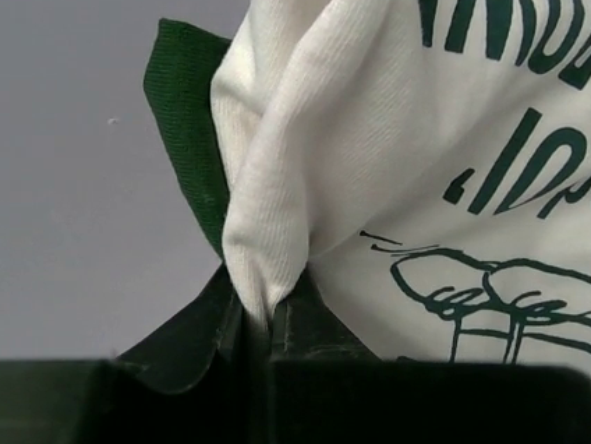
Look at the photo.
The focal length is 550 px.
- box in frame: NO.
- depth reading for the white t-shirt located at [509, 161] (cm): 17
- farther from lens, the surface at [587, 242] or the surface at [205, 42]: surface at [587, 242]
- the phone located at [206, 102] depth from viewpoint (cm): No phone in this image.
